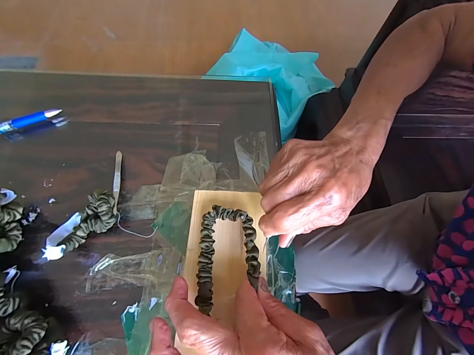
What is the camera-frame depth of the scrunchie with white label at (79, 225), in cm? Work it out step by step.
Opposite edges: (113, 194), (48, 260)
Real size across the view: about 9.7 cm
Apparent size = sqrt((113 - 48)^2 + (260 - 194)^2) = 93 px
Focal length: about 230 px
Distance = focal length * real size / apparent size = 230 * 9.7 / 93 = 24.0 cm
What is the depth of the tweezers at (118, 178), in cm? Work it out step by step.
Opposite edges: (119, 150), (114, 213)
Real size across the view: about 7.5 cm
Apparent size = sqrt((119 - 114)^2 + (213 - 150)^2) = 63 px
Distance = focal length * real size / apparent size = 230 * 7.5 / 63 = 27.4 cm
